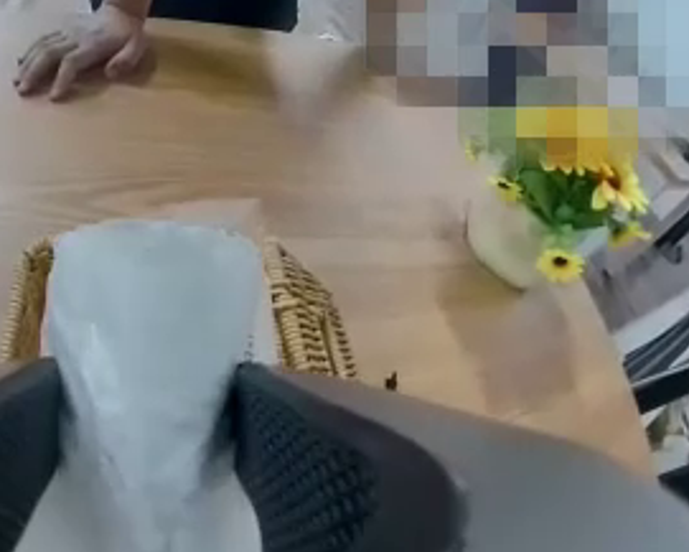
**What's the camera's distance to the spot at pixel (69, 92) (meters)? Reply in plain English.**
I'd estimate 0.294 metres.

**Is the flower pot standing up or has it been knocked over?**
It's standing upright on the table.

**Could you estimate how far the point at (141, 377) is from the camera (meters)? Reply in plain English.**
0.091 metres, roughly.

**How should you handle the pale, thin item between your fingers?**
Gently, without tearing it.

**Is the spot at pixel (448, 204) more distant from the camera than 0.2 metres? (Y/N)**
Y.

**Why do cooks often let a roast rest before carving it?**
Resting helps the meat hold on to its juices when it's cut.

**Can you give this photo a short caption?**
A gripper holds something thin and whitish above a wooden table with a wicker basket and a pot of yellow flowers.

